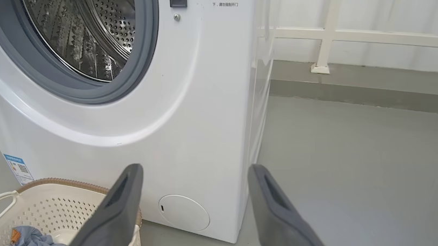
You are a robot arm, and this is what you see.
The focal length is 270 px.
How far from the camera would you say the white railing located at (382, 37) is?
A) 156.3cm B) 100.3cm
B

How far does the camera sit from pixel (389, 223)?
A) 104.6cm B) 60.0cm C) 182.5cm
B

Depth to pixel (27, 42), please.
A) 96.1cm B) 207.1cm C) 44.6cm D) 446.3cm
C

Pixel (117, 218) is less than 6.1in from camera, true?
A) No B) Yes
B

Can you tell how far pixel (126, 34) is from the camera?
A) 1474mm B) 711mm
B

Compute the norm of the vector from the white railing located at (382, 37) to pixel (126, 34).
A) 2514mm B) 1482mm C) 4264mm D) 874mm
D

